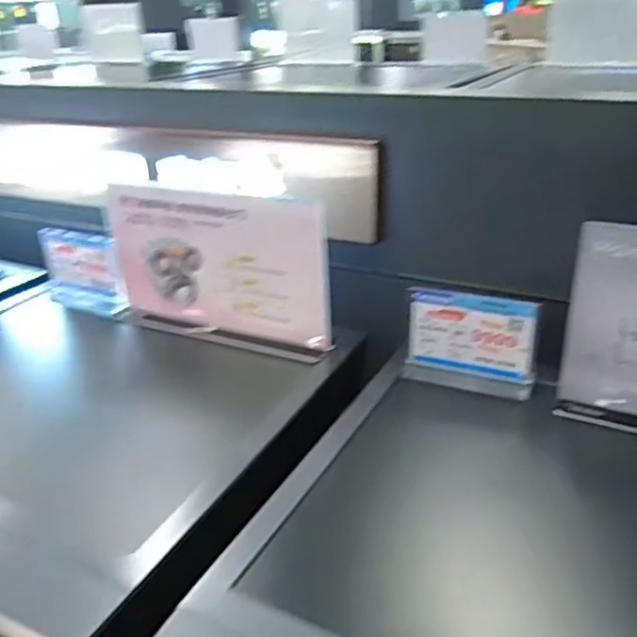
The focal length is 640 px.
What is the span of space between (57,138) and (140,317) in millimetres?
712

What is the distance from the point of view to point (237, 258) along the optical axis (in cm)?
88.1

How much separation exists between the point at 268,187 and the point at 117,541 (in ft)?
2.71

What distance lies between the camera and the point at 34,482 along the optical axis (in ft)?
4.25

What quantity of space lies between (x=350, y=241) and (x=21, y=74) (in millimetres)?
1635

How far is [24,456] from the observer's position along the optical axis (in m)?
1.27

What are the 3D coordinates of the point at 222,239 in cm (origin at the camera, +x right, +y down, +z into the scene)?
(-13.1, -10.8, 87.9)

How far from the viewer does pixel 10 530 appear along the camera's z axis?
4.159 ft

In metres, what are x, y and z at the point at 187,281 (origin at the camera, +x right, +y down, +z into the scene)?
(-0.194, -0.055, 0.944)

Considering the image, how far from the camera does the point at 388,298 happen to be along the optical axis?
998mm

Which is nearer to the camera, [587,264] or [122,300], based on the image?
[587,264]

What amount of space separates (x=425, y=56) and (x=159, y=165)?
29.37 inches

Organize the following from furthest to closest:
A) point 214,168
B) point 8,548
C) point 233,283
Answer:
point 8,548
point 214,168
point 233,283

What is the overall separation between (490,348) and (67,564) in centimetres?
102.1

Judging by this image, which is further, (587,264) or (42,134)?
(42,134)

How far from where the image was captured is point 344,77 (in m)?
1.59

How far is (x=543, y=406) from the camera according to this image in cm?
78.8

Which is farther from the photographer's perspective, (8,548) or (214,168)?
(8,548)

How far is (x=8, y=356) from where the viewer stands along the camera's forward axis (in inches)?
48.50

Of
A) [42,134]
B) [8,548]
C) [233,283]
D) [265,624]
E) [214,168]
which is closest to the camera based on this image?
[265,624]

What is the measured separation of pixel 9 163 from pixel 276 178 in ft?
2.47

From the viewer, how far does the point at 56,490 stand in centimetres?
130.1

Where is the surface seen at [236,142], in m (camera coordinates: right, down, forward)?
(-0.132, -0.281, 1.024)
